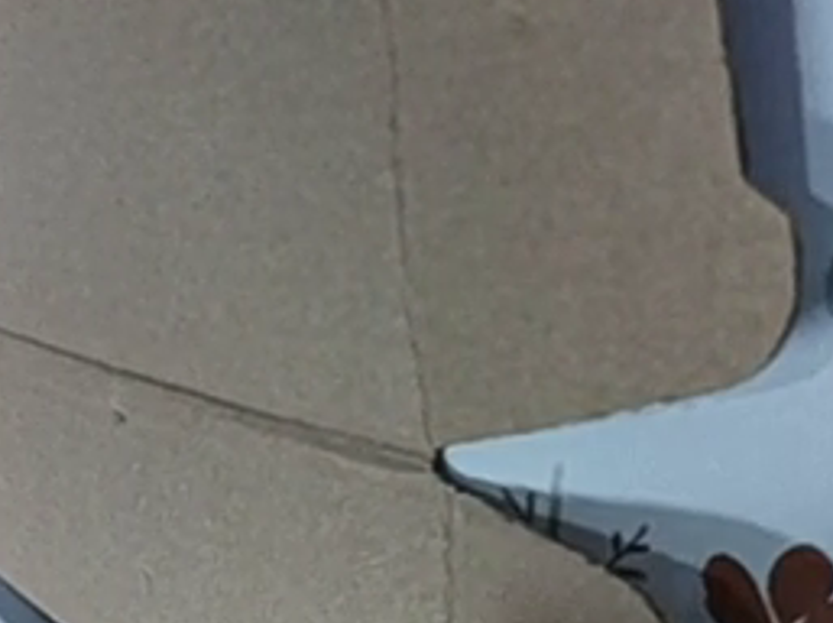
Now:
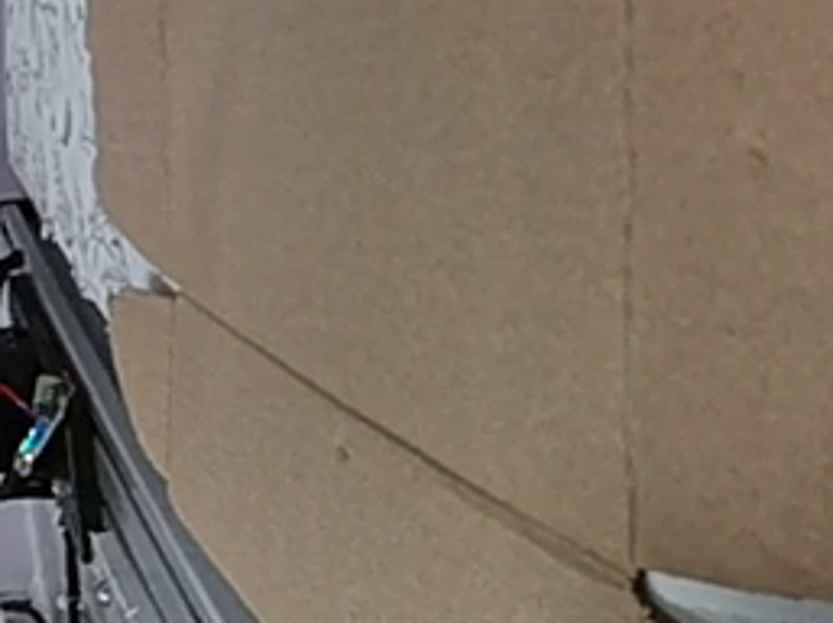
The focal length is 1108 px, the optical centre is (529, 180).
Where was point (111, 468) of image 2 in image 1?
out of view
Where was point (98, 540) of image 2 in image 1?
out of view
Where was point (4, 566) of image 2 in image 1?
out of view
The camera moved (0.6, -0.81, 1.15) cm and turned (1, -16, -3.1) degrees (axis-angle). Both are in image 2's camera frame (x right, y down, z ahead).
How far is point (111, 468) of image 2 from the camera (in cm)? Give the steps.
Same point in image 1: out of view, so can't triangulate
Estimated depth ~ 36.7 cm
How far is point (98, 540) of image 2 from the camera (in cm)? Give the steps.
Same point in image 1: out of view, so can't triangulate
Estimated depth ~ 40.9 cm
